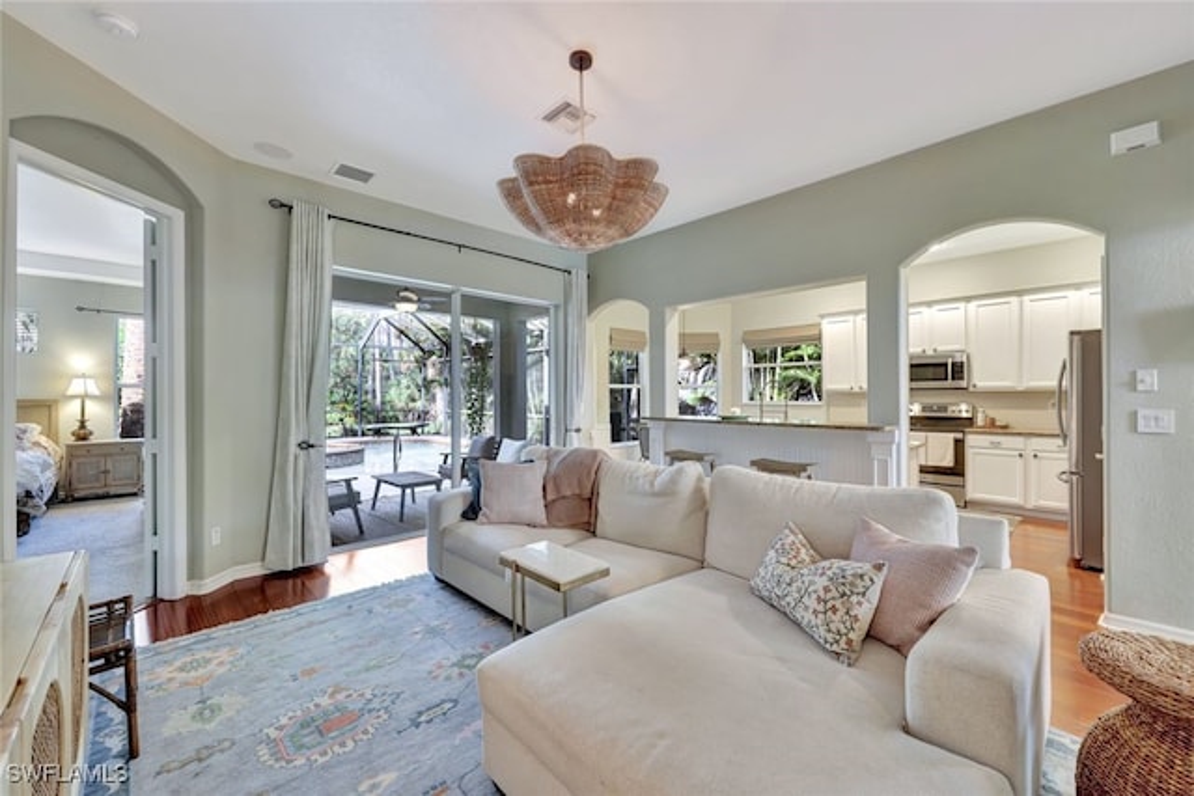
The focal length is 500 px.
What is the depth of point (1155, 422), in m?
2.653
